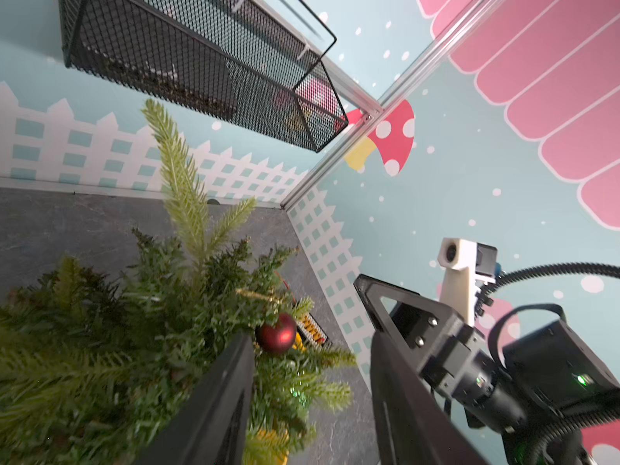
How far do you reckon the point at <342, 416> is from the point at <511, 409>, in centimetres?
Estimated: 50.2 centimetres.
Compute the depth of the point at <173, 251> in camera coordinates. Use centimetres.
Estimated at 15.8 centimetres.
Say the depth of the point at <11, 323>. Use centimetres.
It's 15.3 centimetres away.
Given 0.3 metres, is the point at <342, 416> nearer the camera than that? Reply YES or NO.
NO
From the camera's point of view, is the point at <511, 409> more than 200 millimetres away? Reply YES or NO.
YES
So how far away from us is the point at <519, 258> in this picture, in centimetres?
Maybe 57.0 centimetres.
